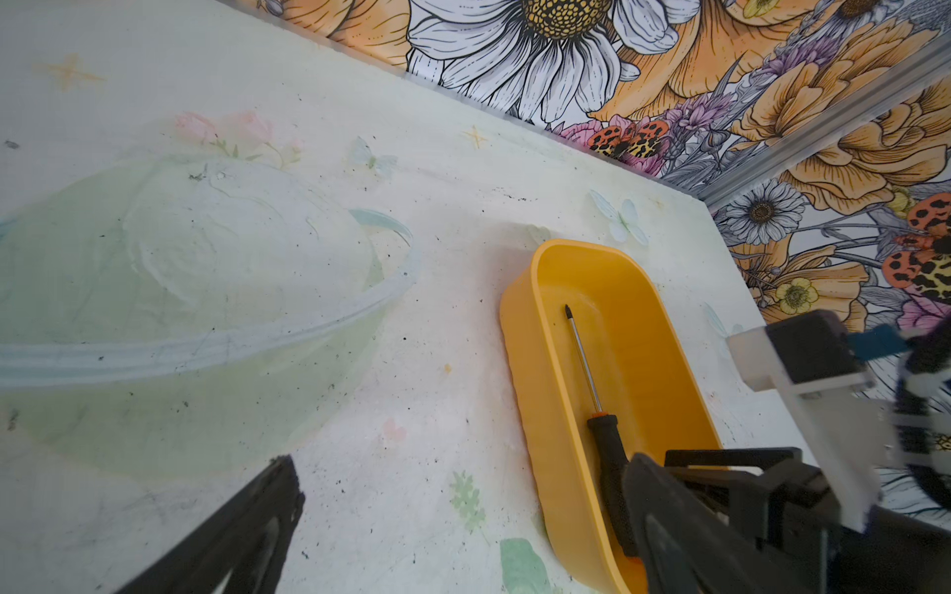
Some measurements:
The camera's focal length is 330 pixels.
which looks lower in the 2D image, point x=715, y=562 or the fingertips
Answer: Point x=715, y=562 is lower in the 2D image.
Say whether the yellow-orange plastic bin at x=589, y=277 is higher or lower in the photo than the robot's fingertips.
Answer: In the photo, the yellow-orange plastic bin at x=589, y=277 appears higher than the robot's fingertips.
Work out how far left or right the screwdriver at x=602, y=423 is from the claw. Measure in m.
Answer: Just about 0.120 m right.
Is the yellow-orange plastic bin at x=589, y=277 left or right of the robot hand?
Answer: From what I can see, right.
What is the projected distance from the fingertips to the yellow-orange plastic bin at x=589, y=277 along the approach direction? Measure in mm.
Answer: 254 mm.
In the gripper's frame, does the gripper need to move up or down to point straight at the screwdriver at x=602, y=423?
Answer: Go down.
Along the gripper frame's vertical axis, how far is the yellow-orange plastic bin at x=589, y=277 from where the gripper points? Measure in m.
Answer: Go 0.059 m down.
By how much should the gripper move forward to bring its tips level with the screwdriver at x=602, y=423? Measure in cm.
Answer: Roughly 14.4 cm ahead of the tips.
